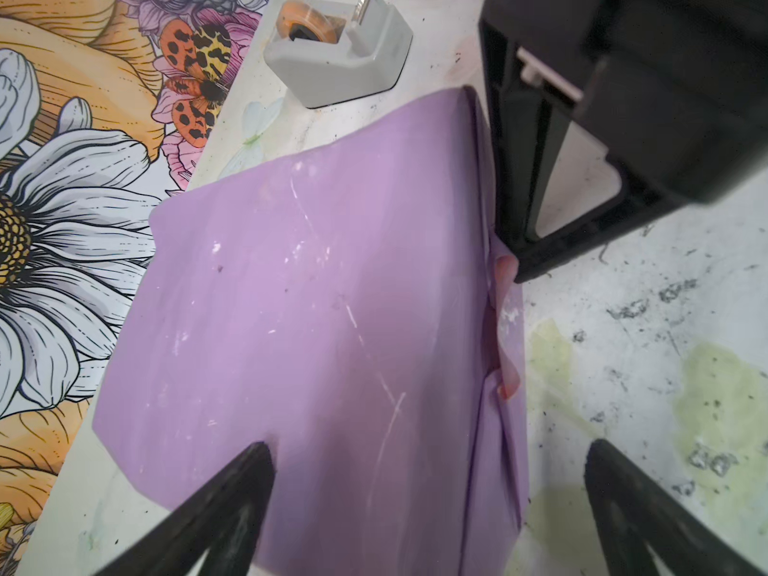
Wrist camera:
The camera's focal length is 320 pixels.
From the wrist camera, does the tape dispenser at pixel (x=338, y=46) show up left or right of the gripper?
left
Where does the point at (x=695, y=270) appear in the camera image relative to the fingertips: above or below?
above
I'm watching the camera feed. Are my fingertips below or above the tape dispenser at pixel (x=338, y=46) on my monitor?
below
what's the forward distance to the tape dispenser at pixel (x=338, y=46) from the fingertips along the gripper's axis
9.0 inches
